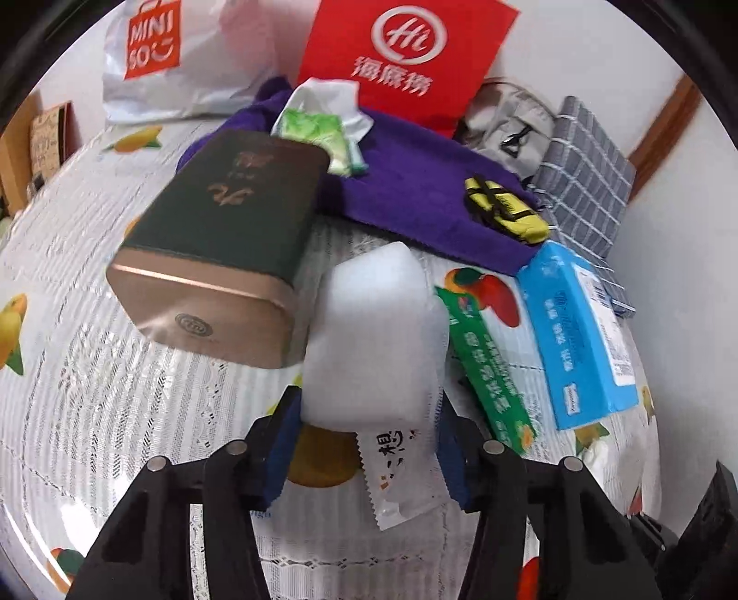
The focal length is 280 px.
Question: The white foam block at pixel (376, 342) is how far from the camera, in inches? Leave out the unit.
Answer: 4.2

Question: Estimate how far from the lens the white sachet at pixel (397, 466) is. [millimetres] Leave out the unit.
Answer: 117

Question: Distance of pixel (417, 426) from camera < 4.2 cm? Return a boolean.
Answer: false

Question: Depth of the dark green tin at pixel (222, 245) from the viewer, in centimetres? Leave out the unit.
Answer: 9.0

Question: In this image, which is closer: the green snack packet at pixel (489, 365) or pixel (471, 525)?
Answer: pixel (471, 525)

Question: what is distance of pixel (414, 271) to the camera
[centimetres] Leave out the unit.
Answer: 12.0

